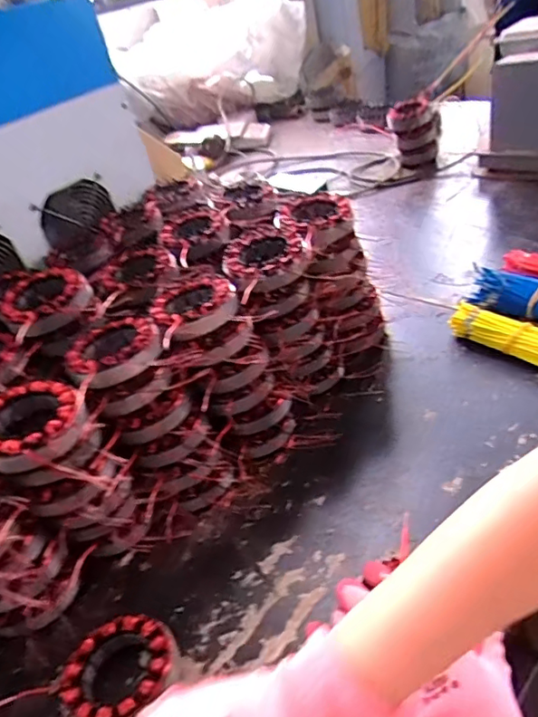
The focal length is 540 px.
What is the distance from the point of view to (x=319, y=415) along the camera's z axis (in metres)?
0.625

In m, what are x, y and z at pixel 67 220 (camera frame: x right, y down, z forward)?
(-0.279, -0.191, 0.772)

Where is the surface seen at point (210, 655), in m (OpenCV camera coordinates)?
(-0.047, 0.243, 0.431)

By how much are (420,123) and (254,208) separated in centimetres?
61.7

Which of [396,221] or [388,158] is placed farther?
[388,158]

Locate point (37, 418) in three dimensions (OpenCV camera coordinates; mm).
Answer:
(-202, 53, 478)

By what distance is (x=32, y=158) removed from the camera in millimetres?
725

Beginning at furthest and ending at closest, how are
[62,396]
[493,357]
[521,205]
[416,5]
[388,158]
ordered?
1. [416,5]
2. [388,158]
3. [521,205]
4. [493,357]
5. [62,396]

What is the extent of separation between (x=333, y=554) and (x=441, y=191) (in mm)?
812

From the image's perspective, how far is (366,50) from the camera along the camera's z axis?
213.7cm

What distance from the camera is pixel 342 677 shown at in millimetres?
246

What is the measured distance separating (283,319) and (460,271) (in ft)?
1.182

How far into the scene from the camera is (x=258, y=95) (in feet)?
5.593

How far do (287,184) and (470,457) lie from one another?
2.856 feet

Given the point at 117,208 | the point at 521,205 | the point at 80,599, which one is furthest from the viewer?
the point at 521,205

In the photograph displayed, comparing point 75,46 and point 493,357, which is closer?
point 493,357

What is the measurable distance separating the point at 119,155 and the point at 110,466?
1.652 ft

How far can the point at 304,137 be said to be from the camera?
1.469 metres

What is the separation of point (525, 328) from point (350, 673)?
495mm

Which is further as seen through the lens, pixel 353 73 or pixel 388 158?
pixel 353 73

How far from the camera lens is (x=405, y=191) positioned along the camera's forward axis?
108.7 cm

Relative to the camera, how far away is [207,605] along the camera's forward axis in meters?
0.469

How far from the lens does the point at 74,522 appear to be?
1.557ft
